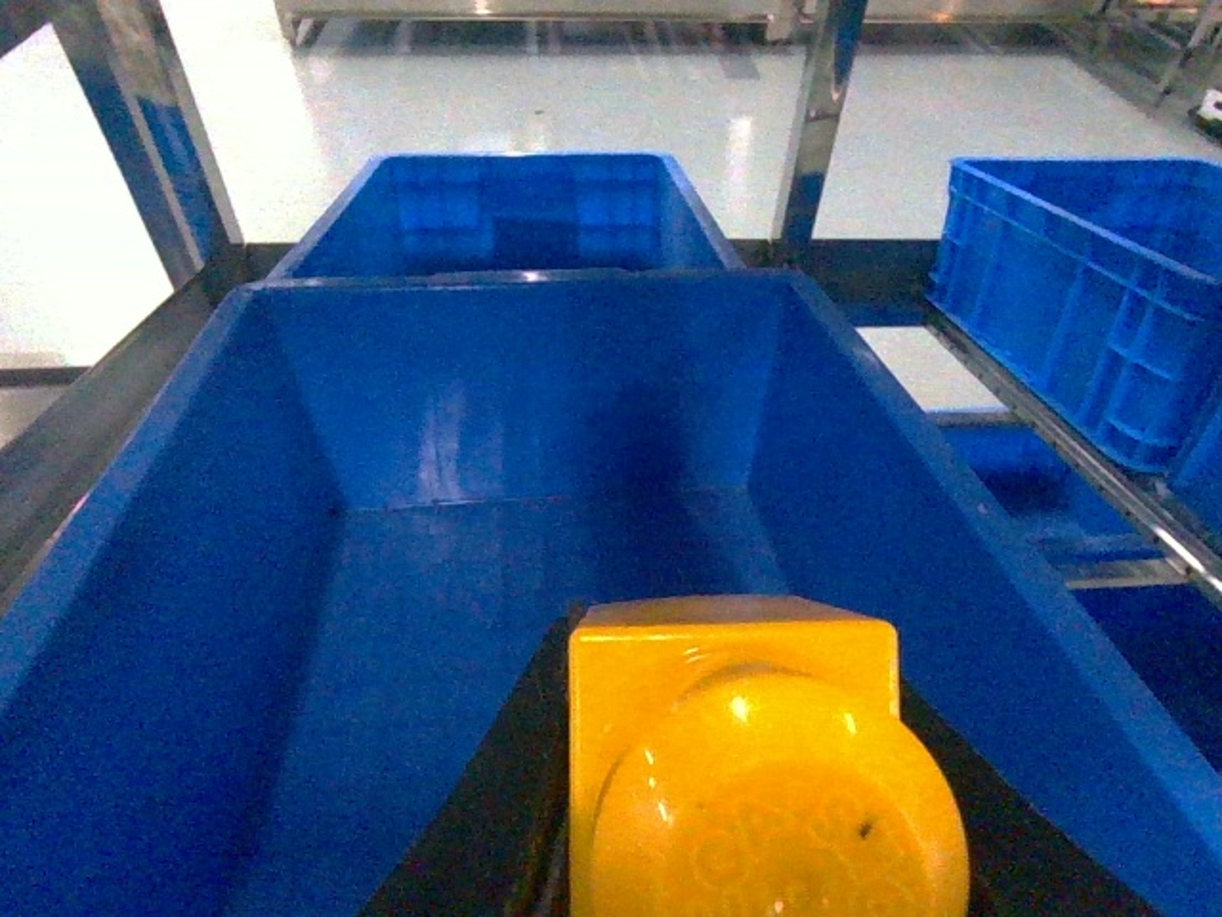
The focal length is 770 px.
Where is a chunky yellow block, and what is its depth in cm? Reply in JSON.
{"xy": [749, 772], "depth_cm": 6.2}
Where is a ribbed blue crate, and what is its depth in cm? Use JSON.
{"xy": [1079, 266], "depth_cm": 67.5}
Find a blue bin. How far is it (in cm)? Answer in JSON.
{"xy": [333, 428], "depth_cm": 52.3}
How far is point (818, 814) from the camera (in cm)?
6.1
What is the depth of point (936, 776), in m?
0.063
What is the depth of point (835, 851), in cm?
6.1
